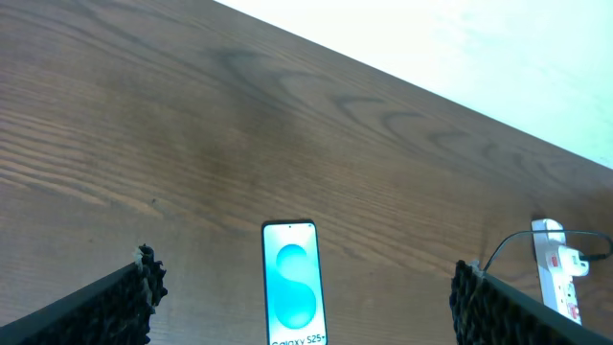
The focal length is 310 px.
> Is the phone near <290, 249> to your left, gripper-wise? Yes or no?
Yes
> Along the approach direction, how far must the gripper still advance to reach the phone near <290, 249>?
24.9 cm
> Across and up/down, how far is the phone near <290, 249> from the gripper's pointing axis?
2.4 cm left / 19.6 cm down
